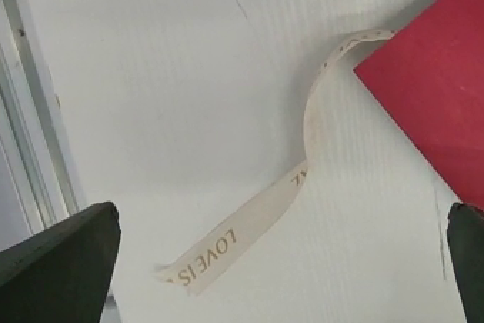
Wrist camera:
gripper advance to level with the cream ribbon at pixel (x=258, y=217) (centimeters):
9.6
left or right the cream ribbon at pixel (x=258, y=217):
left
